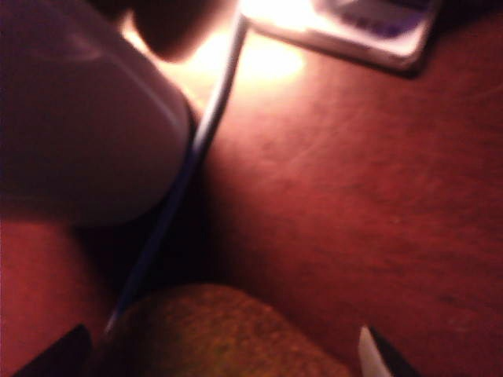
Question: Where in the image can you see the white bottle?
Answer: <78, 118>

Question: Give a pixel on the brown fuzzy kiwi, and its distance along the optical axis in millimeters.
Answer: <228, 334>, 106 millimetres

